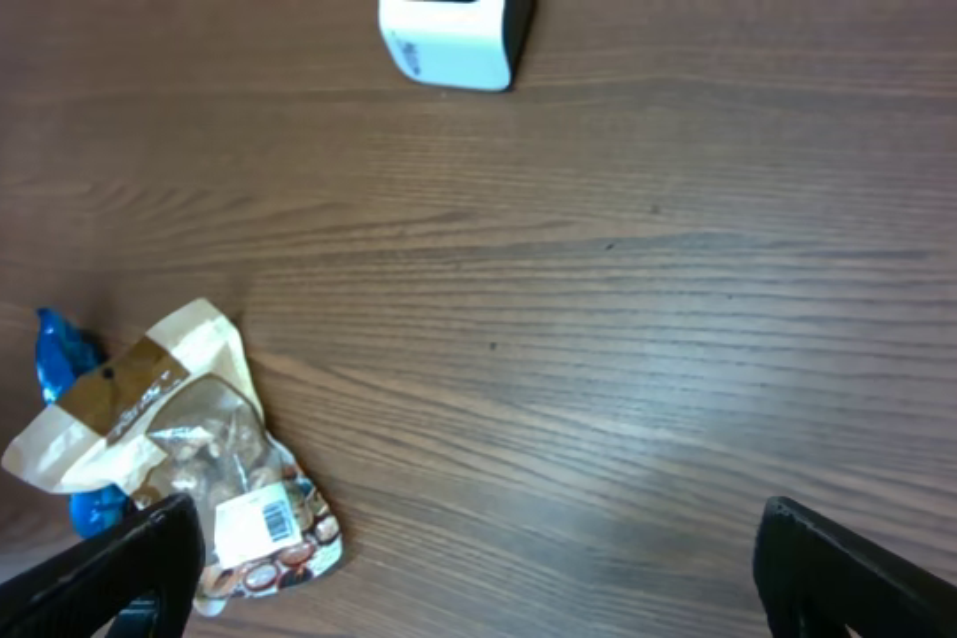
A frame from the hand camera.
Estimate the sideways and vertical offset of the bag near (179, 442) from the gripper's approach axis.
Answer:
left 19.6 centimetres, then down 16.0 centimetres
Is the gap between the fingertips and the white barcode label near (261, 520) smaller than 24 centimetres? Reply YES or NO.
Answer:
NO
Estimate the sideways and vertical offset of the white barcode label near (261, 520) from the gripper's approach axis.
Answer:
left 13.5 centimetres, then down 19.3 centimetres
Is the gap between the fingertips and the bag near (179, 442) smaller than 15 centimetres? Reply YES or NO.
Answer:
NO
